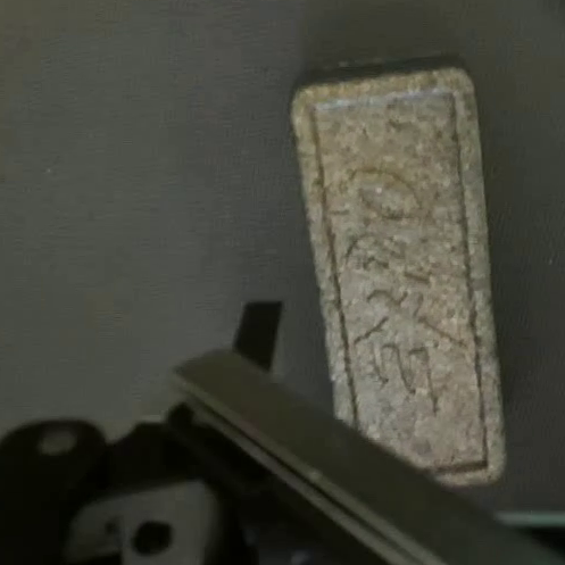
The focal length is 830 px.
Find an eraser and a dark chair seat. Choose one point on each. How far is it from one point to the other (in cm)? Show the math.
Eraser: at (401, 267), depth: about 25.4 cm
Dark chair seat: at (111, 143), depth: about 26.6 cm
Difference in the image plane: about 10.0 cm
Depth difference = 26.6 - 25.4 = 1.2 cm
Distance = sqrt(difference in the image plane^2 + depth difference^2) = sqrt(10.0^2 + 1.2^2) = 10.1 cm
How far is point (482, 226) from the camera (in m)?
0.252
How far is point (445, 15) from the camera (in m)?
0.260
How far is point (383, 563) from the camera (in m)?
0.080
